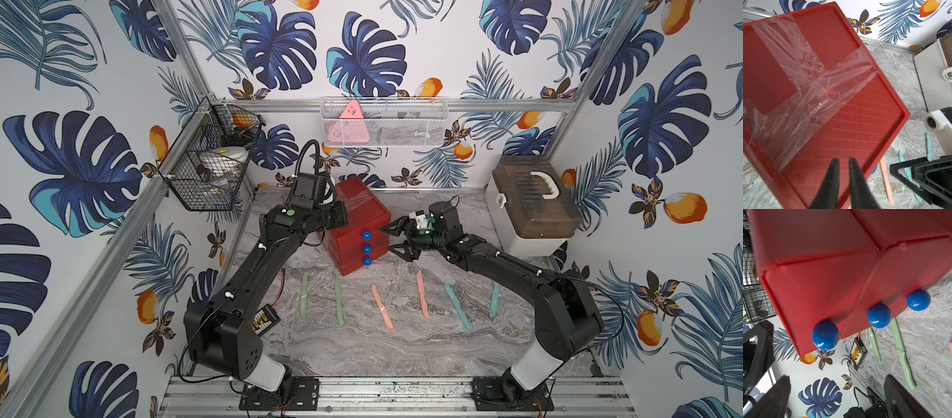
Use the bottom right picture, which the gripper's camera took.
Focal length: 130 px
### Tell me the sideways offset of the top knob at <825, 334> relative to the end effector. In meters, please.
left by 0.014

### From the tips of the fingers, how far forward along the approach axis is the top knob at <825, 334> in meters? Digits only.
0.045

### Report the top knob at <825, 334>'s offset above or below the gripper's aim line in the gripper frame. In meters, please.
up by 0.008

